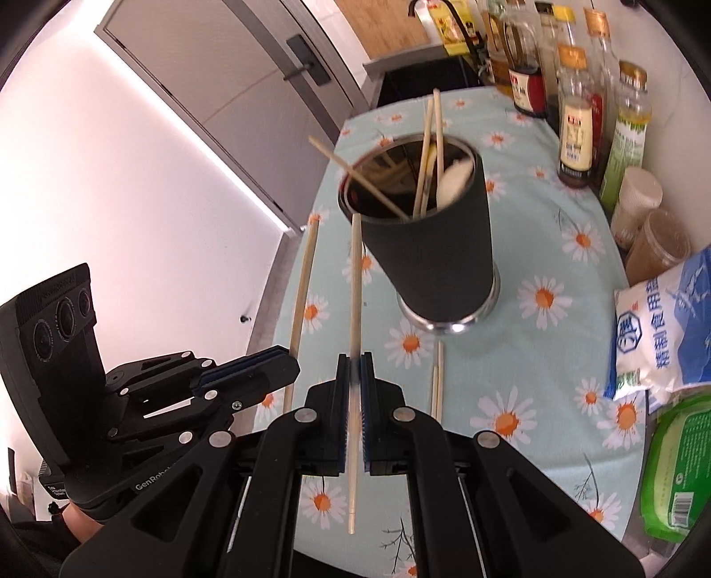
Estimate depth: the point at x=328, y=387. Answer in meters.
I'd estimate 0.095 meters.
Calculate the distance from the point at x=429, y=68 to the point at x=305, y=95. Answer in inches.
Close to 22.9 inches.
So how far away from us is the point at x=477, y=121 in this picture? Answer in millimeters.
Close to 410 millimeters.
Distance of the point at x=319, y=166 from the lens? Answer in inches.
Looks like 55.2 inches.
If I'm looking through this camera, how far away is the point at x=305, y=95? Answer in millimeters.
I'd say 997 millimeters.
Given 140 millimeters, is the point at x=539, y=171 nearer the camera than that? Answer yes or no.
no
